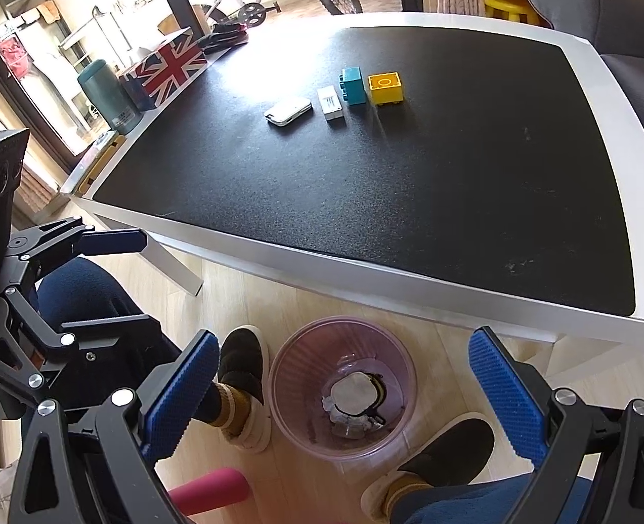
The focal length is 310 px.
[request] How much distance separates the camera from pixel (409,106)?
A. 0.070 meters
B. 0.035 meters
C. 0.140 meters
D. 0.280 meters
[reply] D.
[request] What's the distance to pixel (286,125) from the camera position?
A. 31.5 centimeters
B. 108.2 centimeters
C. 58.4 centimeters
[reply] A.
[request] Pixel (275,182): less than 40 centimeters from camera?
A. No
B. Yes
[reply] B.
